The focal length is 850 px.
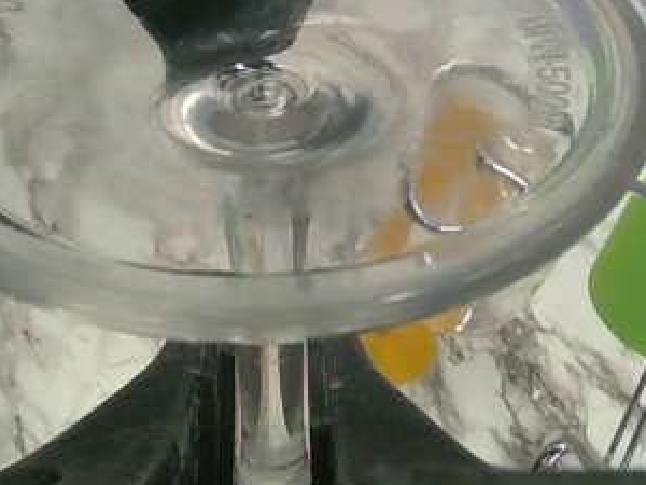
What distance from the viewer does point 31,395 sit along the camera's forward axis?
511mm

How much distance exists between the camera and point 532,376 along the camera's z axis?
58.3 centimetres

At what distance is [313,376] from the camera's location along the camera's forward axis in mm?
105

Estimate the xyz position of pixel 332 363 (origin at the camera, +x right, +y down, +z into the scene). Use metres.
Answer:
(0.001, 0.015, 0.108)

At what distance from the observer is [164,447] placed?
0.08 m

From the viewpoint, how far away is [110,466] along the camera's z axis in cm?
7.6

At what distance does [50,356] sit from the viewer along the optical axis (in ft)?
1.74

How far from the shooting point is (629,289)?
14.71 inches

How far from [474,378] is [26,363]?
29.1 cm

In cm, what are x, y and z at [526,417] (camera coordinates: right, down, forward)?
(13.4, 11.4, 56.3)

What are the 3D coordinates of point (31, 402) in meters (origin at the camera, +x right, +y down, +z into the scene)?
(-0.176, 0.096, 0.509)

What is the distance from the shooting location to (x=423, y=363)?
57.0 centimetres

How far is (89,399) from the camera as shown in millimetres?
517
